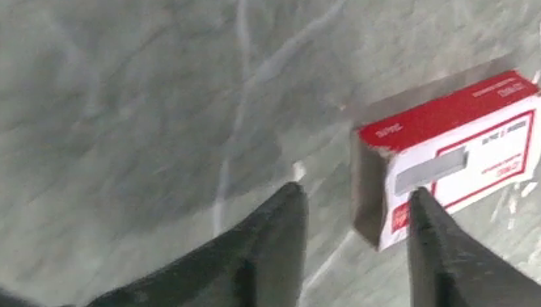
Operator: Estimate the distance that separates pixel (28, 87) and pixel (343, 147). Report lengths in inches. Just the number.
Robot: 3.3
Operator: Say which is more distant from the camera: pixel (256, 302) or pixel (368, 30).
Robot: pixel (368, 30)
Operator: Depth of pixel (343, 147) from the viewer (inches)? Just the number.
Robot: 6.5
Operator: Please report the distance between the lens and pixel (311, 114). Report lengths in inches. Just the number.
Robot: 6.0
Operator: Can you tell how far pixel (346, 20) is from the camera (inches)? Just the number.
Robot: 5.6
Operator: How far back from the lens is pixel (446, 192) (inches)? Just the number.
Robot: 6.9
